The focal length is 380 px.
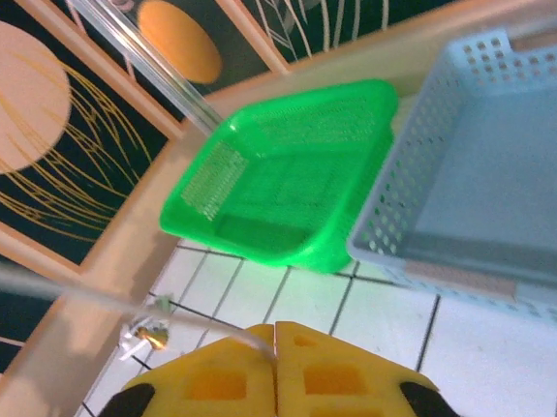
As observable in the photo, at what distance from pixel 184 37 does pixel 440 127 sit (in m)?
0.477

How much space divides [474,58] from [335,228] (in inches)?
10.42

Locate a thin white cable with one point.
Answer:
[102, 298]

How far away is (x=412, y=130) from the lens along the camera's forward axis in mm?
412

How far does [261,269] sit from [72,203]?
1.257ft

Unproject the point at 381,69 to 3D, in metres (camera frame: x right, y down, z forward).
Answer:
(0.148, -0.202, 0.554)

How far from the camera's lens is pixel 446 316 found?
1.146 ft

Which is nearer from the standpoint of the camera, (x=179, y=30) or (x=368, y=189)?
(x=368, y=189)

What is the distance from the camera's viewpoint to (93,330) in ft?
2.295

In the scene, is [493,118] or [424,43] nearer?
[493,118]

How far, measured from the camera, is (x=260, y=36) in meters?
0.599

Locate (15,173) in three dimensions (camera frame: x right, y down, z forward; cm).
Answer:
(-43.6, -5.8, 61.5)

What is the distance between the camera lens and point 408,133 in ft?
1.328

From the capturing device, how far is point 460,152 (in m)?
0.443

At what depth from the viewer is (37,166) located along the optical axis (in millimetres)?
636

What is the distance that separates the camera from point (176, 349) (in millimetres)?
554

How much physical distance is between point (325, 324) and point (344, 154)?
259mm

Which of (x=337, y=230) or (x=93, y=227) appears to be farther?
(x=93, y=227)
